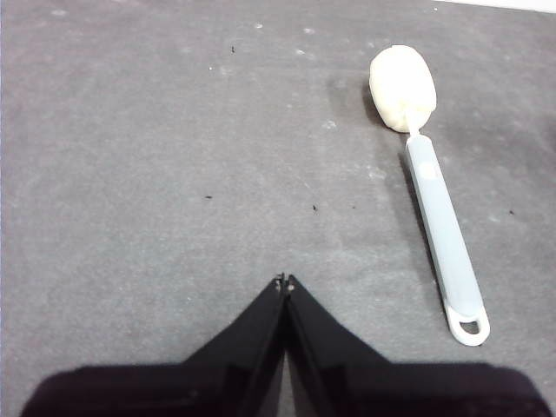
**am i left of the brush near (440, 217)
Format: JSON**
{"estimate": true}

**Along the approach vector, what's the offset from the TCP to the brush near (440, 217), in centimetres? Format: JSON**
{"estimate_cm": 11.4}

